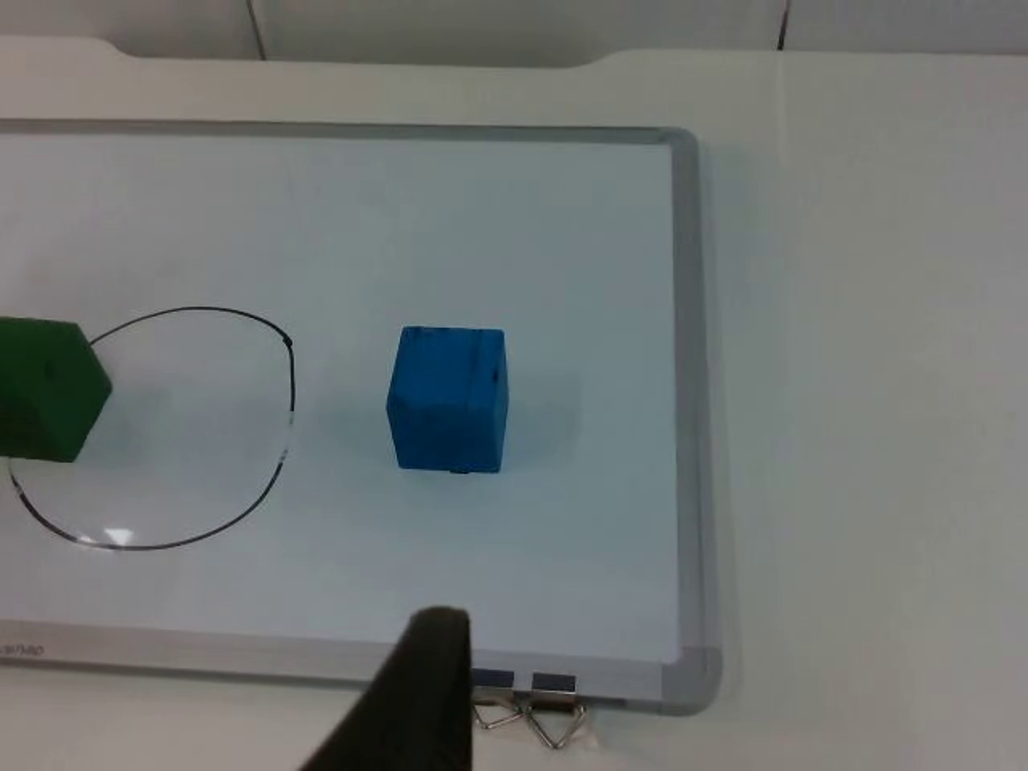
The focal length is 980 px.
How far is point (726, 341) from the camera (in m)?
0.525
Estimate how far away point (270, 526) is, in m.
0.456
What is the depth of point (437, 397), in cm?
43.3
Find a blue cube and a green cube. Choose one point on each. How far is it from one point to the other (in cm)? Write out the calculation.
Blue cube: pixel (450, 399), depth ~ 43.3 cm
Green cube: pixel (48, 386), depth ~ 45.1 cm
Gap in the image plane ~ 18.4 cm
Depth gap = 45.1 - 43.3 = 1.8 cm
Straight-line distance = sqrt(gap in the image plane**2 + depth gap**2) = sqrt(18.4**2 + 1.8**2) = 18.5 cm
